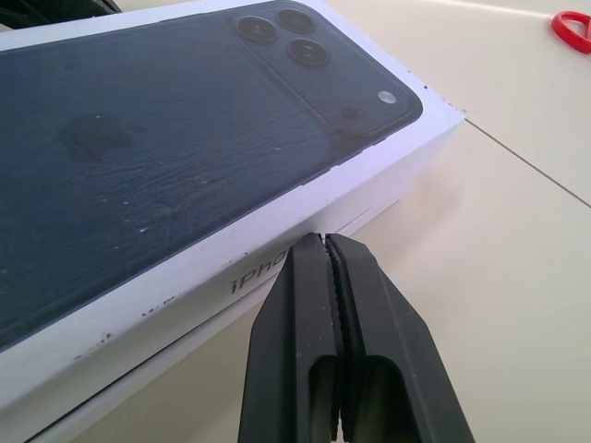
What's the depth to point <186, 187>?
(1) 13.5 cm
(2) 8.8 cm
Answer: (2) 8.8 cm
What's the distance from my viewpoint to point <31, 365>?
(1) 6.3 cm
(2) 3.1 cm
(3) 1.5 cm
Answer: (1) 6.3 cm
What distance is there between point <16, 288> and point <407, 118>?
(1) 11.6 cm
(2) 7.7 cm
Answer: (1) 11.6 cm
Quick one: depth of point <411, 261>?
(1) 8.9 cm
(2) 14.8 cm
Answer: (2) 14.8 cm
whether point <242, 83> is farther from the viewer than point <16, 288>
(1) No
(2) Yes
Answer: (2) Yes
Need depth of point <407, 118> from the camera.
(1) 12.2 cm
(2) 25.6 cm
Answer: (1) 12.2 cm
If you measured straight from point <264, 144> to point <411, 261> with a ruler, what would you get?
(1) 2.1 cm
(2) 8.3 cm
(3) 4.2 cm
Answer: (2) 8.3 cm
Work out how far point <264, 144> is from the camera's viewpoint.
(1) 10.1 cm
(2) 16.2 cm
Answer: (1) 10.1 cm
